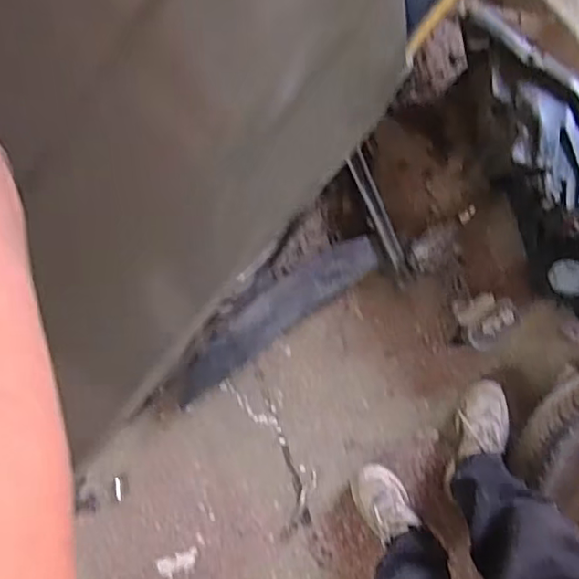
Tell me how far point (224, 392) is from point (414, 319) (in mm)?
433

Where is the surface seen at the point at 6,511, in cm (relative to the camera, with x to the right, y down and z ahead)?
(-8.7, 7.2, 19.6)

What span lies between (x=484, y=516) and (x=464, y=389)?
337 mm

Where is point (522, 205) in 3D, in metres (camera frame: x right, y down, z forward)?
(0.463, -0.159, 1.126)

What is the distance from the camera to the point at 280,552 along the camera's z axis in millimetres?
1302

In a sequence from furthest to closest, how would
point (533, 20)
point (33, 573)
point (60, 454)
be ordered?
point (533, 20) → point (60, 454) → point (33, 573)

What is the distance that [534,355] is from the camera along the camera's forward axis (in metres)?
1.16

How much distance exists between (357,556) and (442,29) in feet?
3.67

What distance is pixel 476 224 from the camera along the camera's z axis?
118.9 centimetres

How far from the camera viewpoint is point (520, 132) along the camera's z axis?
3.309 feet

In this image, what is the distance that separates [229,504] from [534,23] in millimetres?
1175

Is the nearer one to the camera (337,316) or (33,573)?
(33,573)

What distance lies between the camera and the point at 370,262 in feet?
4.02

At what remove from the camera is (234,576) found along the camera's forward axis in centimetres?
131.6

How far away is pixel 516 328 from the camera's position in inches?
46.12

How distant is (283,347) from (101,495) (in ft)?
1.71

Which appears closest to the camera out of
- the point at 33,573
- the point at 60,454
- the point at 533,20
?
the point at 33,573

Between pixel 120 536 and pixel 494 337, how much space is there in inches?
36.58

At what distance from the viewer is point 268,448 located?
1292 millimetres

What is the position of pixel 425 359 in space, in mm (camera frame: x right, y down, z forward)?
(297, 153, 1228)

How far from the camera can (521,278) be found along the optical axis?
1.16 metres

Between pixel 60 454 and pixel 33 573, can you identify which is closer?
pixel 33 573
